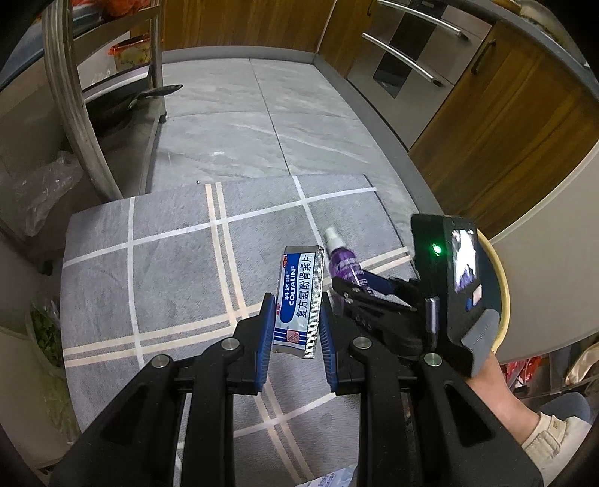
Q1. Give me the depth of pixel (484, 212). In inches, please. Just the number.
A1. 18.7

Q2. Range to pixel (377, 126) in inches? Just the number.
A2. 33.3

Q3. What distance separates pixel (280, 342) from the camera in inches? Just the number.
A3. 4.4

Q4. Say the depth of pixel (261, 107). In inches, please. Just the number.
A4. 31.9

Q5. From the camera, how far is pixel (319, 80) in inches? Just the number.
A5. 43.0

